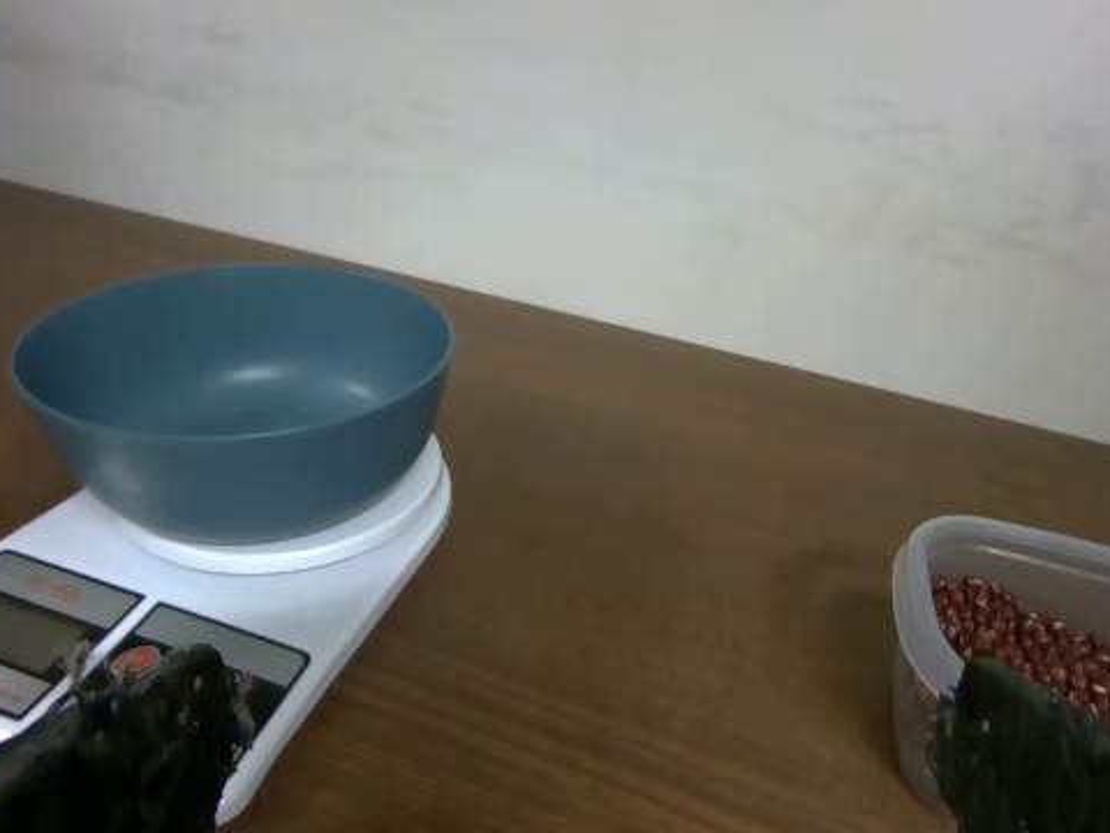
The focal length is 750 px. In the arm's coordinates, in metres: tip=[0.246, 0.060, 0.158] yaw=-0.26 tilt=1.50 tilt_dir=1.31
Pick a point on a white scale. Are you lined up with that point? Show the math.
White scale: pixel (82, 577)
Spot straight below the gripper: below the image
Error right in the image ≈ -0.189 m
Error up in the image ≈ 0.158 m
Image right, in the arm's axes = (cos(yaw), sin(yaw)) = (cos(-0.26), sin(-0.26)) = (0.966, -0.257)
Image up, in the arm's axes = (-sin(yaw), cos(yaw)) = (0.257, 0.966)
Move = error right × image right + error up × image up = -0.189 × (0.966, -0.257) + 0.158 × (0.257, 0.966) = (-0.142, 0.201) m
Goal = tip + move = (0.246, 0.060) + (-0.142, 0.201) = (0.104, 0.261) m
Distance to move = √((-0.142)² + 0.201²) = 0.246 m
Lined up (within 0.02 m)? 0.246 ≥ 0.02, so no
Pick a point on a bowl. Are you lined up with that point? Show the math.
Bowl: pixel (230, 385)
Spot straight below the gripper: below the image
Error right in the image ≈ -0.177 m
Error up in the image ≈ 0.272 m
Image right, in the arm's axes = (cos(yaw), sin(yaw)) = (cos(-0.26), sin(-0.26)) = (0.966, -0.257)
Image up, in the arm's axes = (-sin(yaw), cos(yaw)) = (0.257, 0.966)
Move = error right × image right + error up × image up = -0.177 × (0.966, -0.257) + 0.272 × (0.257, 0.966) = (-0.101, 0.308) m
Goal = tip + move = (0.246, 0.060) + (-0.101, 0.308) = (0.145, 0.368) m
Distance to move = √((-0.101)² + 0.308²) = 0.324 m
Lined up (within 0.02 m)? 0.324 ≥ 0.02, so no
